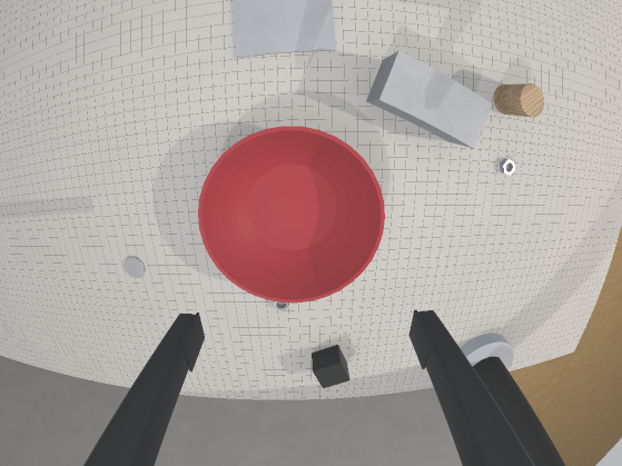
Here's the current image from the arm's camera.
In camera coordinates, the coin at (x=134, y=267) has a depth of 27 cm.
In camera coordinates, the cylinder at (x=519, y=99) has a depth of 19 cm.
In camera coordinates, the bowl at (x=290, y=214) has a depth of 25 cm.
